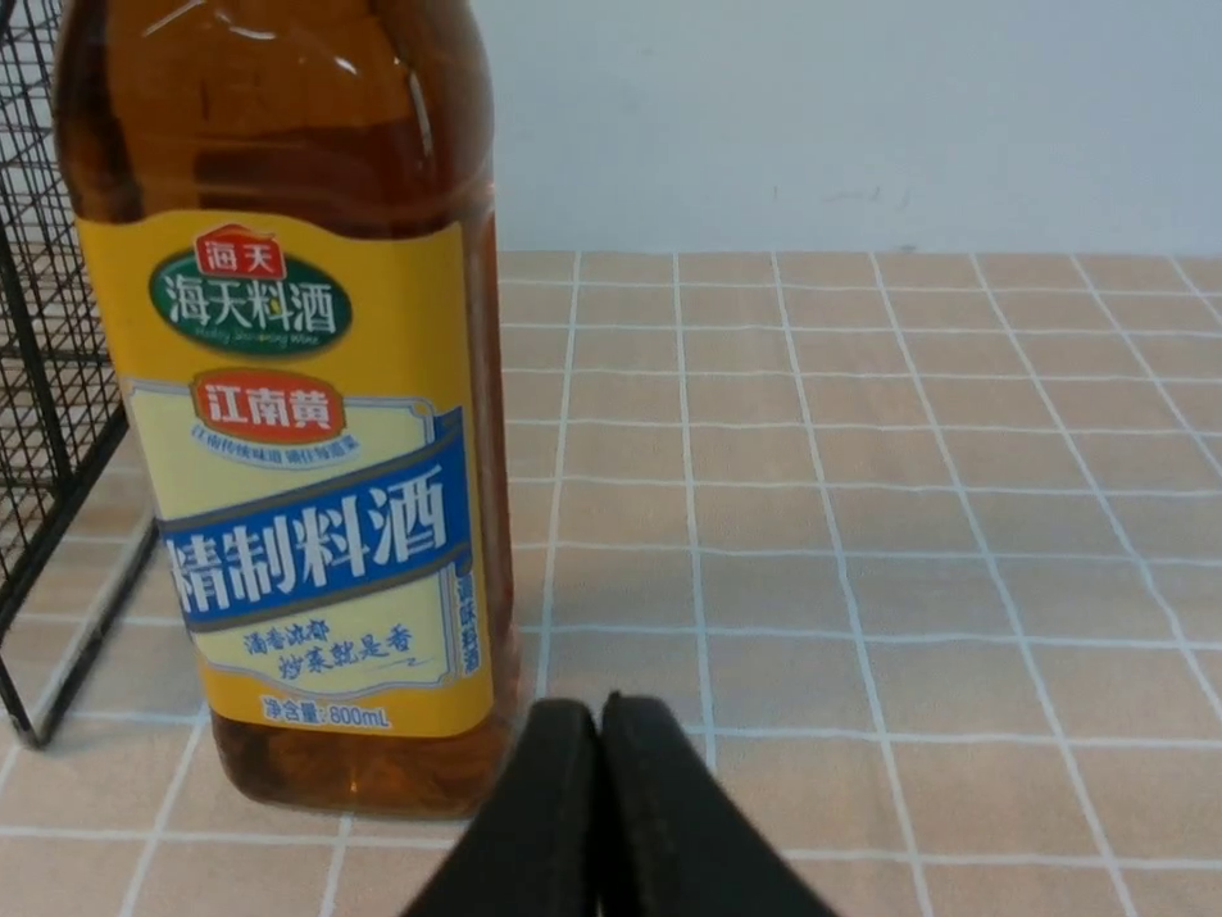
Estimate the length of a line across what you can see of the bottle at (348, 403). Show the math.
Physical size ≈ 7.6 cm
Edge pixels: (129, 415), (501, 396)
Apparent size = √((501 − 129)² + (415 − 396)²) = 372 px
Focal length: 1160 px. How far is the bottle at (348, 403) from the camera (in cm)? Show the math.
Distance = focal length × physical size / apparent size = 1160 × 7.6 / 372 = 23.7 cm
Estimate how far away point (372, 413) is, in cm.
22.9
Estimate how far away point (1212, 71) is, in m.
0.529
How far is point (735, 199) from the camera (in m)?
0.578
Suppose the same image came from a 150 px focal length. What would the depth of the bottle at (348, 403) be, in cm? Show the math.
Distance = focal length × physical size / apparent size = 150 × 7.6 / 372 = 3.1 cm
